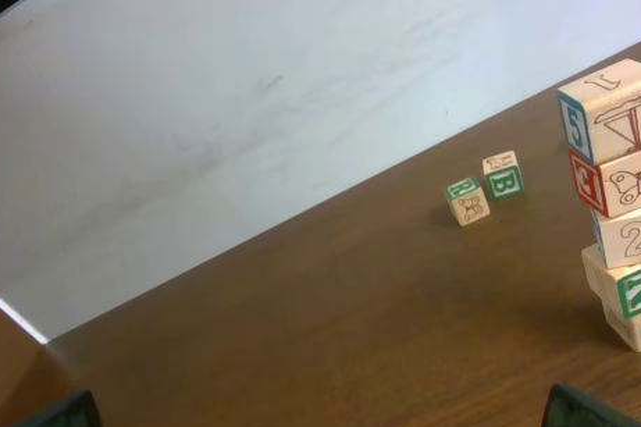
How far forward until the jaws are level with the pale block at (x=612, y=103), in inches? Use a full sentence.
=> In the pointing direction, the distance still to close between the jaws and the pale block at (x=612, y=103) is 4.7 inches.
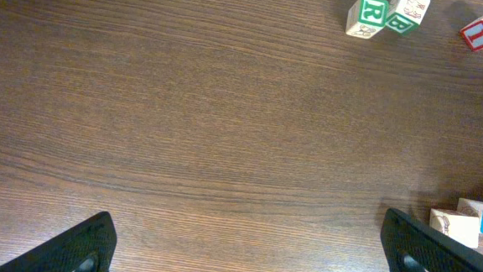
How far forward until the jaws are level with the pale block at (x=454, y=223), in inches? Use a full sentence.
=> In the pointing direction, the distance still to close between the jaws and the pale block at (x=454, y=223) is 5.2 inches.
